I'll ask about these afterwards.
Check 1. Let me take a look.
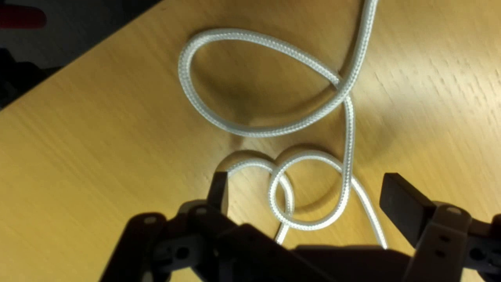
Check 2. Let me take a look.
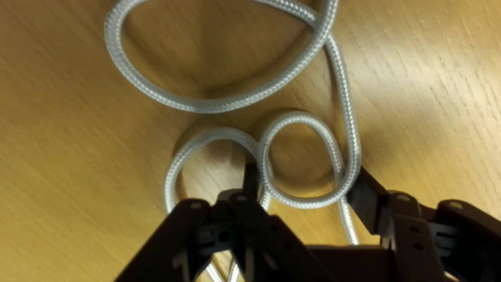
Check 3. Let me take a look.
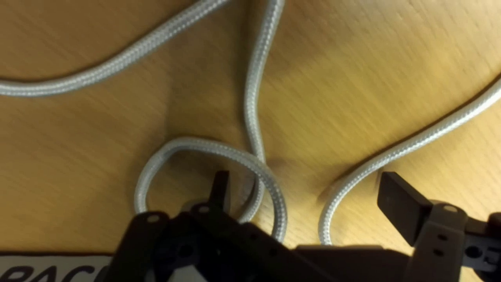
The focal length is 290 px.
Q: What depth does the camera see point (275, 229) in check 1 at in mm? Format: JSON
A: {"value_mm": 223}
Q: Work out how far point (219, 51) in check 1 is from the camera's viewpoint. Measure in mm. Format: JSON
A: {"value_mm": 178}
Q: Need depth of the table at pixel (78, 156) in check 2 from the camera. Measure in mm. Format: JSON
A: {"value_mm": 170}
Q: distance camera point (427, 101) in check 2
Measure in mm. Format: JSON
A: {"value_mm": 160}
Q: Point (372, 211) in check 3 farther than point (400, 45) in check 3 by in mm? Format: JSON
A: {"value_mm": 48}
